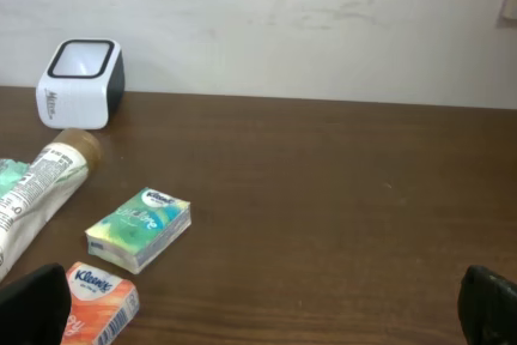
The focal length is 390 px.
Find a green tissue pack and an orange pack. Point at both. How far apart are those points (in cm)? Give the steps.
Green tissue pack: at (128, 238), depth ≈ 30.4 cm
Orange pack: at (104, 295), depth ≈ 26.3 cm
Difference in the image plane ≈ 2.8 cm
Depth difference = 30.4 - 26.3 = 4.1 cm
Total distance = sqrt(difference in the image plane^2 + depth difference^2) = sqrt(2.8^2 + 4.1^2) = 5.0 cm
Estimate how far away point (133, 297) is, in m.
0.269
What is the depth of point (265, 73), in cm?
61.5
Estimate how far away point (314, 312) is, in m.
0.283
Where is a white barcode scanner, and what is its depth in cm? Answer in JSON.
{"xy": [80, 86], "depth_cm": 48.8}
